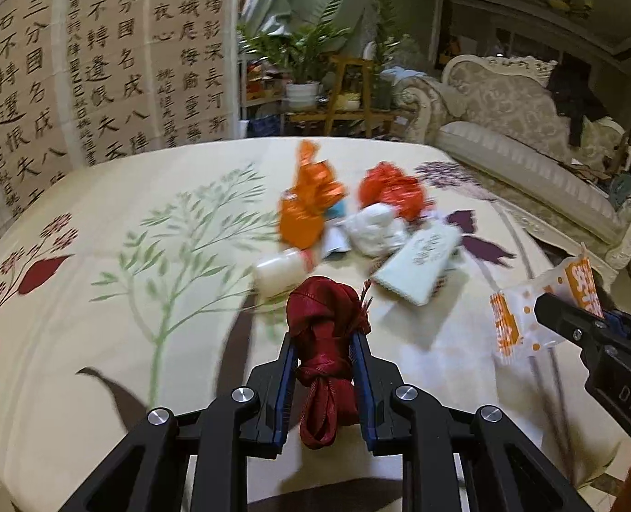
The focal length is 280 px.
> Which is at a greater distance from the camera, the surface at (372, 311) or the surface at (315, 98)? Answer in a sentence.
The surface at (315, 98) sits farther back.
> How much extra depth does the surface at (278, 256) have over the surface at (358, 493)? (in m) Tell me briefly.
Close to 0.090 m.
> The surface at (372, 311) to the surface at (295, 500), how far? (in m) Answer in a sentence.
It's about 0.127 m.
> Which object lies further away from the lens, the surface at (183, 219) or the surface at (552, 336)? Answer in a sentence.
The more distant is the surface at (183, 219).
